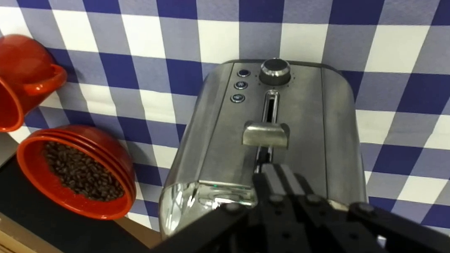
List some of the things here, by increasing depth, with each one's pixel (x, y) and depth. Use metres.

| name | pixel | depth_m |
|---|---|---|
| silver toaster | [248, 114] | 0.241 |
| red bowl | [31, 161] | 0.427 |

